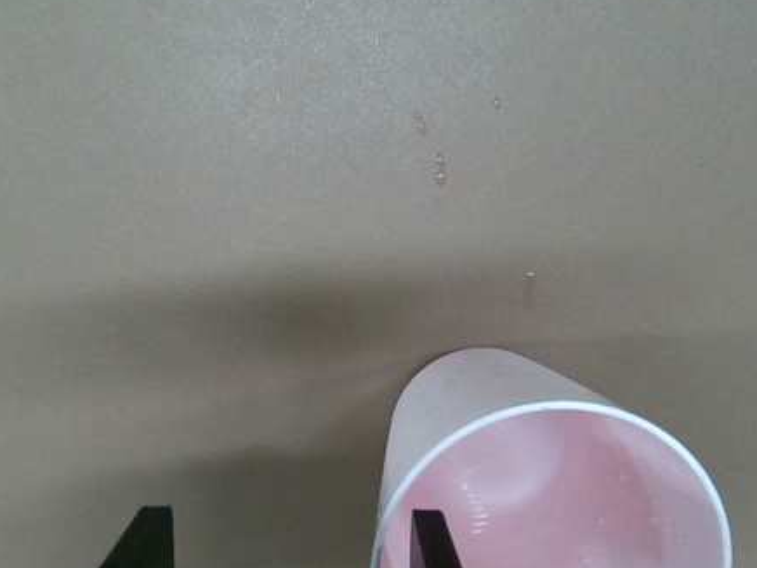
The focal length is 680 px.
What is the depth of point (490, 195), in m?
0.206
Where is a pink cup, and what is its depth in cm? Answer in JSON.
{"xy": [573, 502], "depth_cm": 20.4}
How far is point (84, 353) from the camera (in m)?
0.215
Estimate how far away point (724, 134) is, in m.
0.202
